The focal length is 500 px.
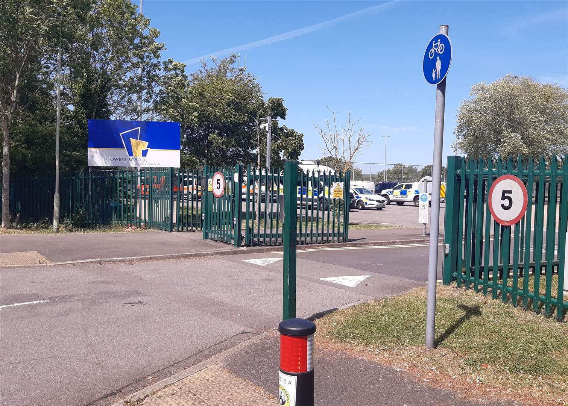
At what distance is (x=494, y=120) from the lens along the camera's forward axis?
150 feet

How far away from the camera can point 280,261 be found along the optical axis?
11531 millimetres

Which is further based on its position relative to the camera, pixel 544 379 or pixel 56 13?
pixel 56 13

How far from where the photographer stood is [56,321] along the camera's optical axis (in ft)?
21.7

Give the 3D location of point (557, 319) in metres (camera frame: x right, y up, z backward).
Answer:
(3.51, -1.50, -6.36)

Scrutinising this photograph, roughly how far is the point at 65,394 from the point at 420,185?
1524 cm

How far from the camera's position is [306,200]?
14.1 m

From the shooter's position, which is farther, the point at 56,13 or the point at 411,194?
the point at 411,194

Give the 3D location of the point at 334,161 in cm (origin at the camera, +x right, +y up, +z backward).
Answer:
(288, 235, -2827)

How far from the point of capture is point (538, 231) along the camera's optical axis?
21.6 feet

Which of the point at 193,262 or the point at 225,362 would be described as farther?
the point at 193,262

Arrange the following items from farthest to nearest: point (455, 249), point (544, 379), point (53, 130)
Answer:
1. point (53, 130)
2. point (455, 249)
3. point (544, 379)

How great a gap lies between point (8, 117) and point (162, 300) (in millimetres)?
12057

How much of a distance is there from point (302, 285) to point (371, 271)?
2298mm

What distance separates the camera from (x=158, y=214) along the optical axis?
17469mm

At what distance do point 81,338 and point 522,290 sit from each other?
19.5 ft

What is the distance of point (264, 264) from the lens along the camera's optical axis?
36.8 feet

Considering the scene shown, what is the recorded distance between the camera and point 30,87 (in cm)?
1762

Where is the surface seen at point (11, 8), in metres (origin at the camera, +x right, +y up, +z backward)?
(-8.20, 5.87, -14.93)

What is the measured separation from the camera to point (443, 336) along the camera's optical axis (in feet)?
19.2

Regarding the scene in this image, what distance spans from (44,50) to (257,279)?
41.7 ft

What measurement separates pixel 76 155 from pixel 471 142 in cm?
3847

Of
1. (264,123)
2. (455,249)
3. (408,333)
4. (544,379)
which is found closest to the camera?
(544,379)
